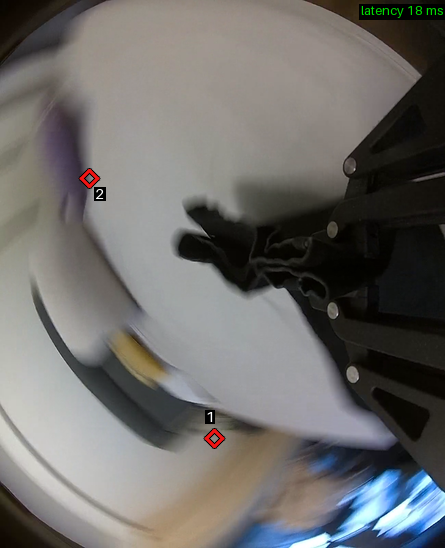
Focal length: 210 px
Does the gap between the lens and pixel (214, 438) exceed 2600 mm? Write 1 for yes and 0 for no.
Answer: 0
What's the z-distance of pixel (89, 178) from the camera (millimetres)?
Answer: 474 mm
